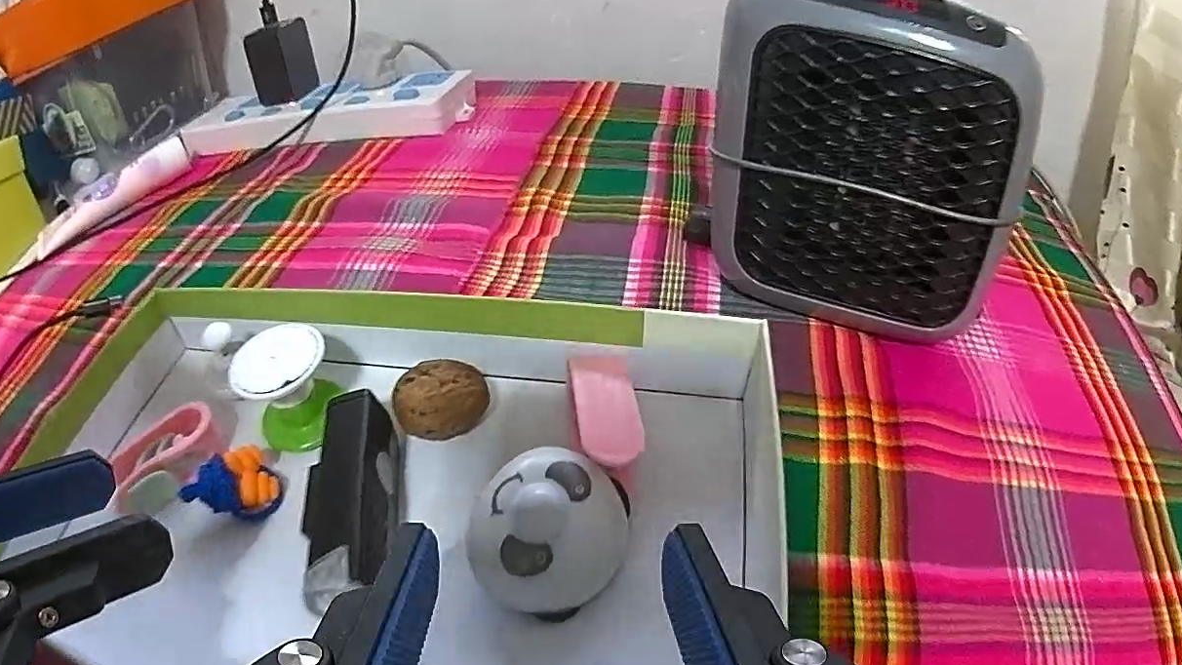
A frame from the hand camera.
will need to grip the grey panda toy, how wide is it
around 0.045 m

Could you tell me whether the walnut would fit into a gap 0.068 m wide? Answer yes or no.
yes

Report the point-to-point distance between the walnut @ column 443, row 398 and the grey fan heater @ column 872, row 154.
around 0.158 m

